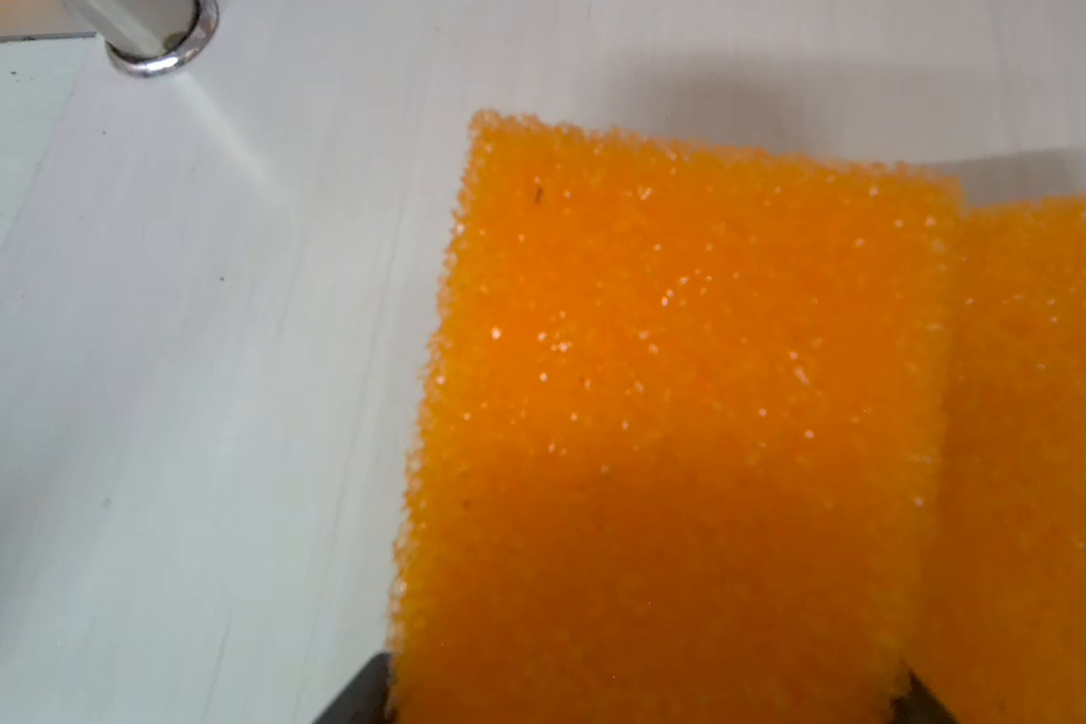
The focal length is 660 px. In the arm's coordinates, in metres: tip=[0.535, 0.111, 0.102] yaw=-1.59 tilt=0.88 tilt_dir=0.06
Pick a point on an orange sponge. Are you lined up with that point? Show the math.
Orange sponge: pixel (667, 401)
Spot straight below the gripper: (650, 666)
Error right in the image ~ 0.006 m
Error up in the image ~ 0.031 m
Image right, in the arm's axes = (cos(yaw), sin(yaw)) = (cos(-1.59), sin(-1.59)) = (-0.019, -1.000)
Image up, in the arm's axes = (-sin(yaw), cos(yaw)) = (1.000, -0.019)
Move = error right * image right + error up * image up = 0.006 * (-0.019, -1.000) + 0.031 * (1.000, -0.019) = (0.031, -0.007) m
New position = tip + move = (0.535, 0.111) + (0.031, -0.007) = (0.566, 0.104) m
Distance to move = sqrt(0.031**2 + (-0.007)**2) = 0.032 m
Lined up (within 0.02 m)? 0.032 >= 0.02, so no
